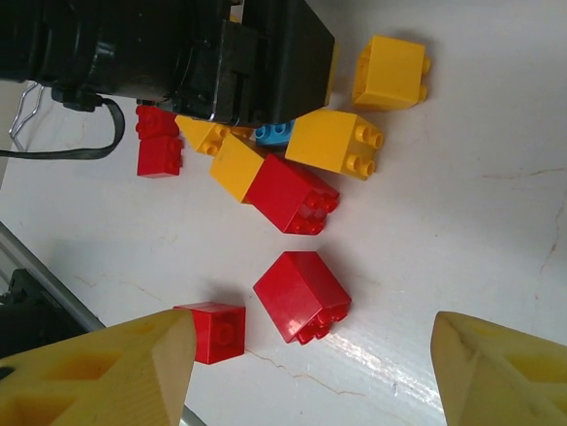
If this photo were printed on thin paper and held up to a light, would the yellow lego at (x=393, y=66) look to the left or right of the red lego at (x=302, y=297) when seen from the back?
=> left
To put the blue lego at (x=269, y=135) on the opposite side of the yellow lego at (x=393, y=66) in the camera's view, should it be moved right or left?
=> right
